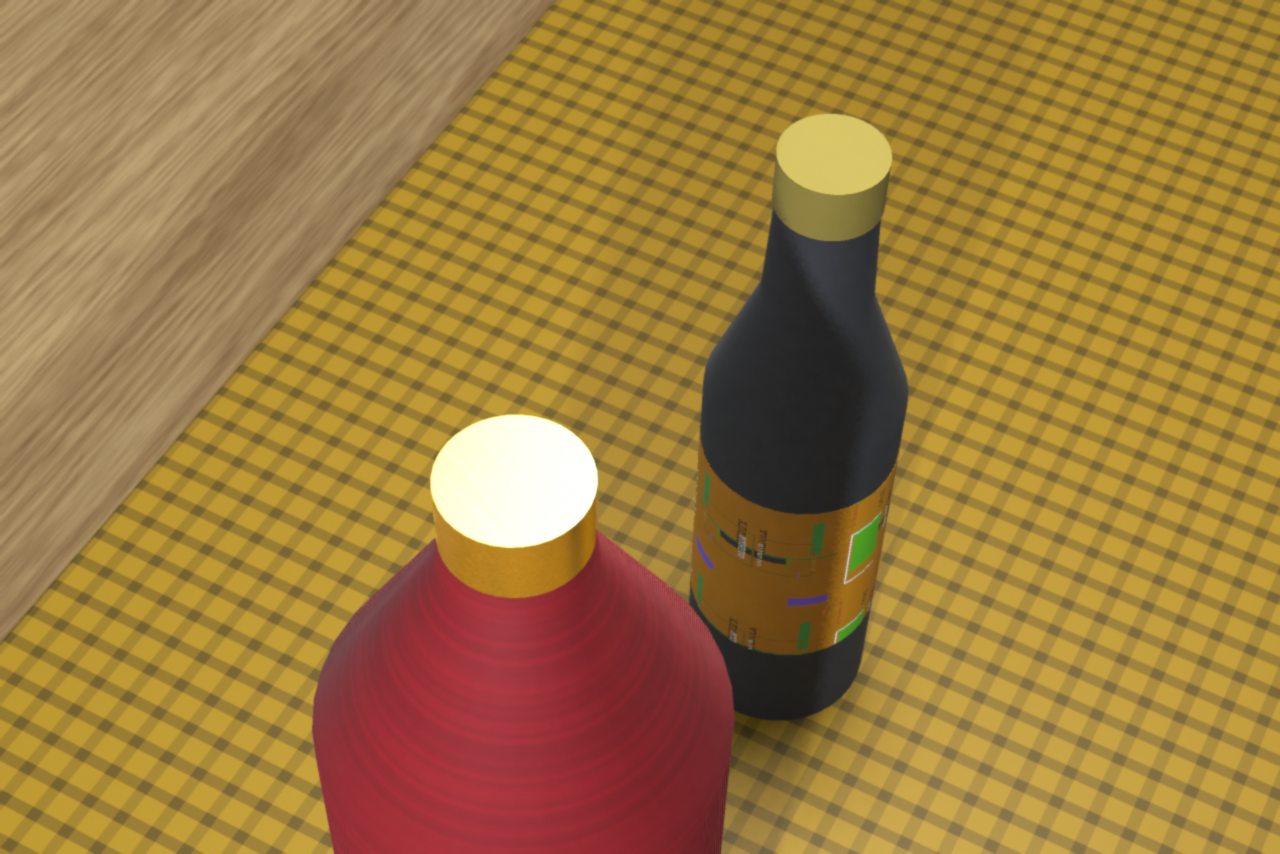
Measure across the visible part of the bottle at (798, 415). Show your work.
Actual size ≈ 5.8 cm
Edge pixels: (702, 400), (901, 433)
Apparent size = √((901 − 702)² + (433 − 400)²) = 202 px
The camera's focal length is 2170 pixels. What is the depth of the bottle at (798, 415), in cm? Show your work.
Distance = focal length × actual size ÷ apparent size = 2170 × 5.8 ÷ 202 = 62.3 cm
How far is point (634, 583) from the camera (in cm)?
42.6
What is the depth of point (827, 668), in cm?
70.5
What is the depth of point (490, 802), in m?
0.42
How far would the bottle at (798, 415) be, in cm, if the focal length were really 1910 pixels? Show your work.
Distance = focal length × actual size ÷ apparent size = 1910 × 5.8 ÷ 202 = 54.8 cm
